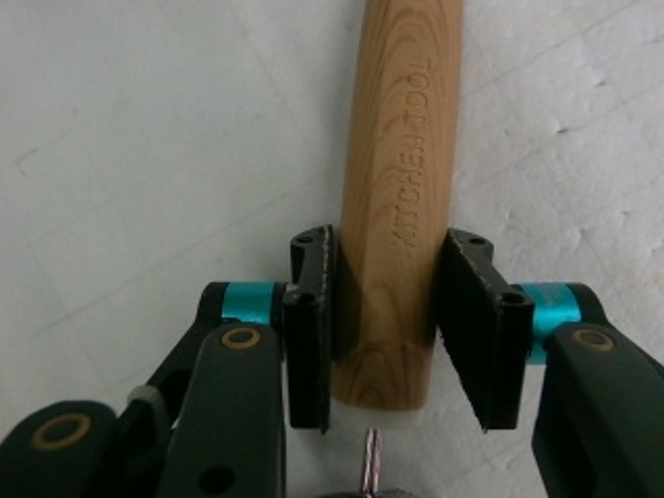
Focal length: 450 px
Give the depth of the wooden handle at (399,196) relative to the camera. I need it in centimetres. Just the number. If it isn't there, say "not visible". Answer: 8.5
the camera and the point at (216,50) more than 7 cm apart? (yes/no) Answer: yes
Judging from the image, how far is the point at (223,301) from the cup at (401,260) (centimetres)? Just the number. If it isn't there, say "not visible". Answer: not visible
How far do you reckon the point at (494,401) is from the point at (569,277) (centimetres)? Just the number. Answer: 5.1
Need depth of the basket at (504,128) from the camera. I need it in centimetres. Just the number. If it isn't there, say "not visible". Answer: not visible
